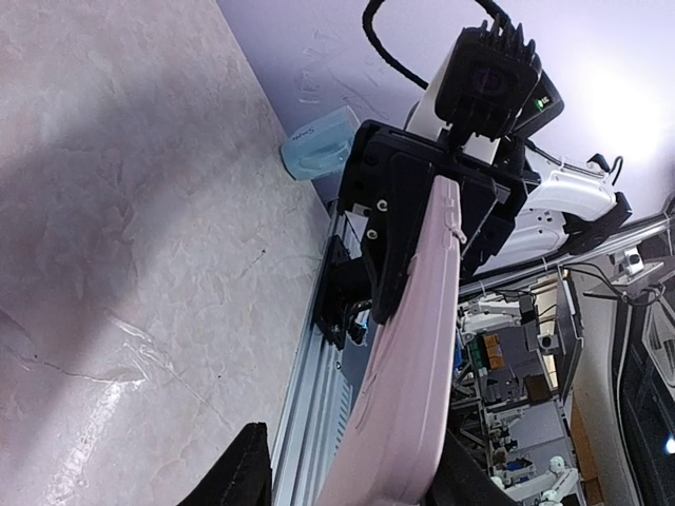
Input: I'd like the distance from the camera to the point at (622, 86). Measure in inches. Answer in JSON.
Output: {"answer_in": 19.3}
Input: Range to the point at (471, 203) in inches? Answer in JSON.
Output: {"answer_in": 6.6}
Input: what is distance of the point at (292, 462) to the camera
Measure in inches. Answer in JSON.
Output: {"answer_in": 12.0}
Input: Which one is more distant from the lens: the point at (145, 271) or the point at (565, 69)? Answer in JSON.
Output: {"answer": "point at (565, 69)"}
Input: Find out if the point at (554, 308) is farther than 64 in from the camera
Answer in JSON.
Output: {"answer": false}
Input: If I drew a straight line from the point at (554, 308) to the point at (622, 86), how long would it be in inches? Answer in JSON.
Output: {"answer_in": 20.2}
Input: How far away from the viewer does the point at (638, 328) sit in inches? Answer in JSON.
Output: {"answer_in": 125.5}
Input: Please compute the straight-line distance between the point at (471, 203) and the point at (638, 328). Measure in inches. Answer in JSON.
Output: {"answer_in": 179.8}
